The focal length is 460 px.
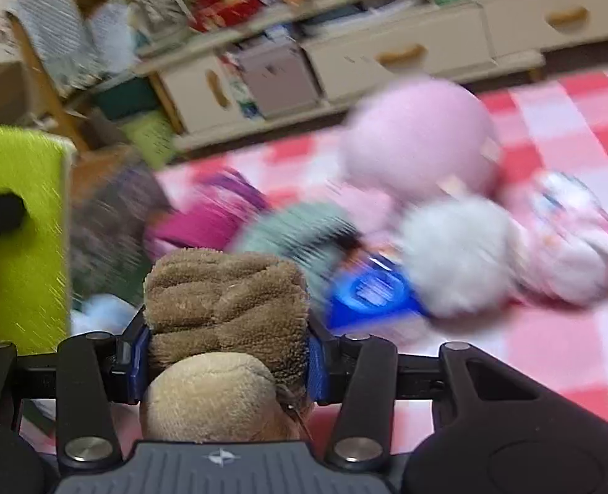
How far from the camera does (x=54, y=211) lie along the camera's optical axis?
164 millimetres

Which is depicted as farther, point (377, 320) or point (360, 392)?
point (377, 320)

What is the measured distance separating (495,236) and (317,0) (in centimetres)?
117.1

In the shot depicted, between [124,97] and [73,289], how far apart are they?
1.50m

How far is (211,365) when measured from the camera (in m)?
0.10

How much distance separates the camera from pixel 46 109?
1471 millimetres

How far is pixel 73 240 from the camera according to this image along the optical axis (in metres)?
0.30

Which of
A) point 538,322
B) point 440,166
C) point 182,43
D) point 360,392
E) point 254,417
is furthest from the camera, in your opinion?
point 182,43

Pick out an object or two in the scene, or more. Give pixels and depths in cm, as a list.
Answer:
- brown plush toy [226, 308]: 11.4 cm

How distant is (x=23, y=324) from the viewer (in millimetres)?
150

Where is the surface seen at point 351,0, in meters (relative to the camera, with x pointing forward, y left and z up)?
(1.229, -0.164, 0.723)

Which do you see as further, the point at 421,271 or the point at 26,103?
the point at 26,103

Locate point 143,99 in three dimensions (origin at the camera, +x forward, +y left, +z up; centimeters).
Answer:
(157.3, 58.7, 54.9)

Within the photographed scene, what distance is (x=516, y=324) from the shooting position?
0.24 m

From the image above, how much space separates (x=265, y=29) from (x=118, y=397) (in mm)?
1367

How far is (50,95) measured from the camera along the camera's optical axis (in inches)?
55.08

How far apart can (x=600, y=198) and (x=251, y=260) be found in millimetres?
275

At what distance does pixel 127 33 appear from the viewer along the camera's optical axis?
1553 mm
